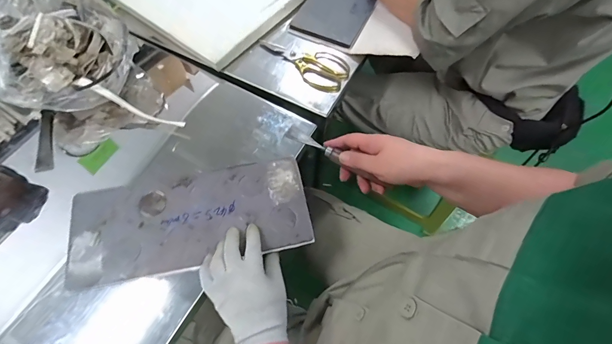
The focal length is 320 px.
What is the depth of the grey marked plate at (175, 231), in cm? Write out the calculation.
Opposite edges: (68, 242), (306, 200)
Physical span parallel to the image plane: about 36.9 cm
Span in the image = sqrt((306 - 68)^2 + (242 - 200)^2) = 242 px
Distance from the camera = focal length * physical span / span in the image = 320 * 36.9 / 242 = 48.8 cm
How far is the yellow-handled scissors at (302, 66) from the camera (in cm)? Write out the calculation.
Opposite edges: (259, 44), (349, 74)
Physical span parallel to the image plane: about 19.2 cm
Span in the image = sqrt((349 - 259)^2 + (74 - 44)^2) = 95 px
Distance from the camera = focal length * physical span / span in the image = 320 * 19.2 / 95 = 64.7 cm
